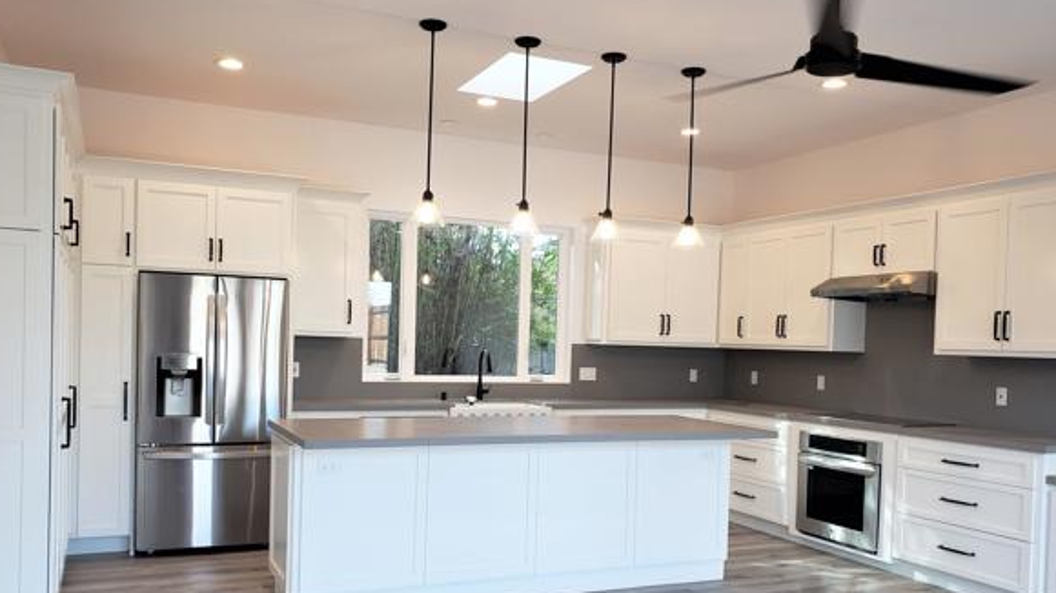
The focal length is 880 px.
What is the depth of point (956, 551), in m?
5.112
